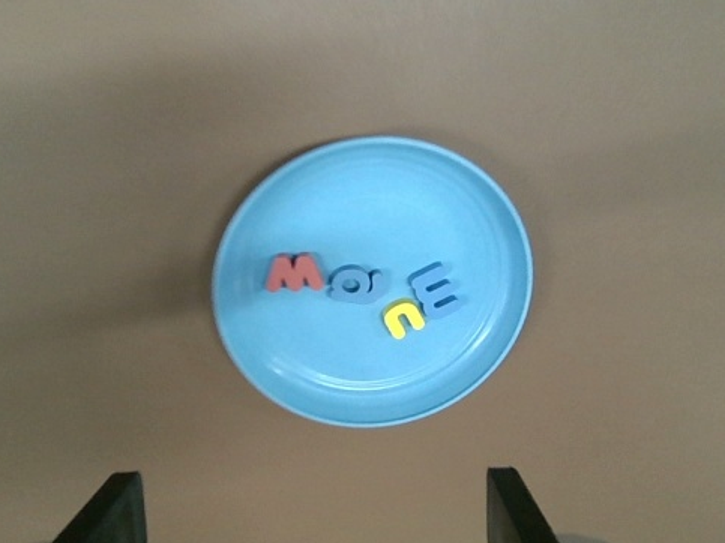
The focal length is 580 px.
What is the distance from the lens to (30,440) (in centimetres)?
40.0

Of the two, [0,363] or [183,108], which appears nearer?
[183,108]

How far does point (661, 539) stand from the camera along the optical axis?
19.82 inches

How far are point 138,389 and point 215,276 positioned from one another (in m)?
0.116

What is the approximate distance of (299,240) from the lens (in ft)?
1.164

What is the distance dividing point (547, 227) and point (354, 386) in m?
0.165

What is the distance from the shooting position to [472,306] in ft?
1.257

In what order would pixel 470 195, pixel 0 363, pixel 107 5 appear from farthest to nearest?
1. pixel 0 363
2. pixel 470 195
3. pixel 107 5

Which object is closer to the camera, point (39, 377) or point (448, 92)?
point (448, 92)

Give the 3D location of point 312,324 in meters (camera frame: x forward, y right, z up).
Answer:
(0.378, -0.032, -0.035)

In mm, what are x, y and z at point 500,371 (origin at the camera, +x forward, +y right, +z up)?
(414, 98, -71)

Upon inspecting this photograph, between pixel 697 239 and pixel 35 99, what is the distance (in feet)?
1.354

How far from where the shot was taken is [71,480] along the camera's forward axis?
0.418 m

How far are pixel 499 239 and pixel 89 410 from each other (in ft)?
0.976

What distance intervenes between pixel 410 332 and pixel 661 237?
6.92 inches

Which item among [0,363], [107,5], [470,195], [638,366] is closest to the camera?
[107,5]

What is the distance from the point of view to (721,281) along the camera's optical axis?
0.399 meters

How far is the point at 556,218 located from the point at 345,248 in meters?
0.134

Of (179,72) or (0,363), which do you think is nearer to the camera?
(179,72)

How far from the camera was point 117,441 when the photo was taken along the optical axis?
0.408 meters

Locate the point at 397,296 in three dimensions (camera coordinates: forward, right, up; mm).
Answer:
(377, 22, -16)

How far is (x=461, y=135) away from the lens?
0.341 metres

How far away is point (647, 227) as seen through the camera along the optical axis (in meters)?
0.377
